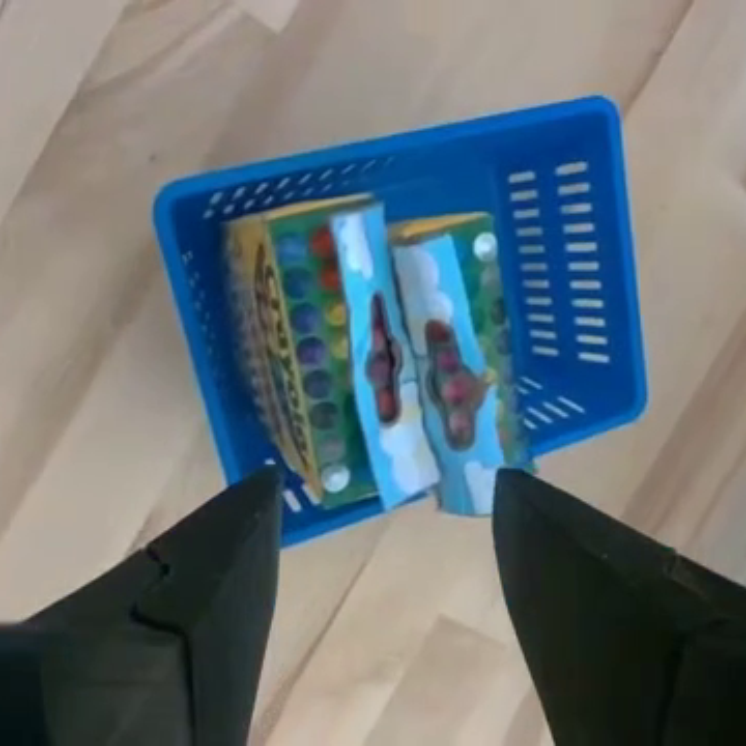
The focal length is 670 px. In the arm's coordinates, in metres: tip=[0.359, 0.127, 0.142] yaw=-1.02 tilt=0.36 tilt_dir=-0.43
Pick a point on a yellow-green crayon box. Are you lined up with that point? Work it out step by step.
Yellow-green crayon box: at (289, 301)
Spot straight below the gripper: (311, 418)
Error right in the image ≈ -0.006 m
Error up in the image ≈ 0.028 m
Image right, in the arm's axes = (cos(yaw), sin(yaw)) = (cos(-1.02), sin(-1.02)) = (0.523, -0.852)
Image up, in the arm's axes = (-sin(yaw), cos(yaw)) = (0.852, 0.523)
Move = error right × image right + error up × image up = -0.006 × (0.523, -0.852) + 0.028 × (0.852, 0.523) = (0.021, 0.020) m
New position = tip + move = (0.359, 0.127) + (0.021, 0.020) = (0.380, 0.147) m
Length of the move = √(0.021² + 0.020²) = 0.029 m
Lined up (within 0.02 m)? 0.029 ≥ 0.02, so no
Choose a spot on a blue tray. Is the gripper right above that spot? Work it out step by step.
Blue tray: at (523, 164)
Spot straight below the gripper: (311, 418)
Error right in the image ≈ 0.104 m
Error up in the image ≈ 0.074 m
Image right, in the arm's axes = (cos(yaw), sin(yaw)) = (cos(-1.02), sin(-1.02)) = (0.523, -0.852)
Image up, in the arm's axes = (-sin(yaw), cos(yaw)) = (0.852, 0.523)
Move = error right × image right + error up × image up = 0.104 × (0.523, -0.852) + 0.074 × (0.852, 0.523) = (0.117, -0.050) m
New position = tip + move = (0.359, 0.127) + (0.117, -0.050) = (0.476, 0.077) m
Length of the move = √(0.117² + (-0.050)²) = 0.127 m
Lined up (within 0.02 m)? 0.127 ≥ 0.02, so no
